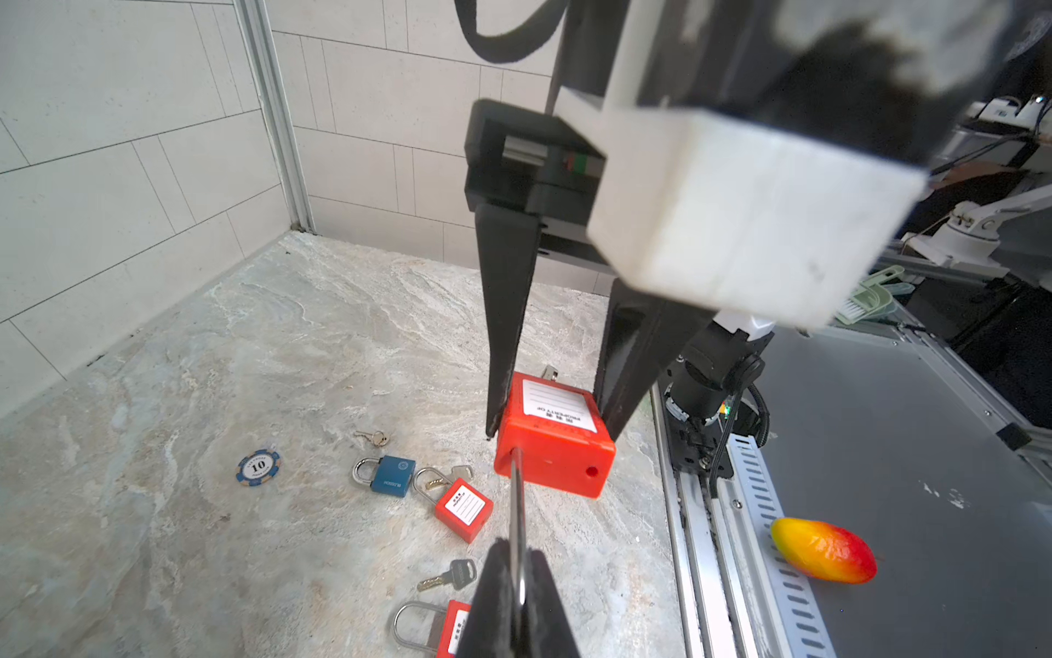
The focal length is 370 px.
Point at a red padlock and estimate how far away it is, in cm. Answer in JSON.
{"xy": [553, 426], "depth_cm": 12.1}
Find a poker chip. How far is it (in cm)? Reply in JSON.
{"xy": [257, 467], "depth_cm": 38.7}
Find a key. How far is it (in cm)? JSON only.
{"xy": [462, 572], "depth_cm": 33.8}
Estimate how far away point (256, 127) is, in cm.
66.2
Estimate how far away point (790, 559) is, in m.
0.358
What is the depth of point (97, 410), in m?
0.419
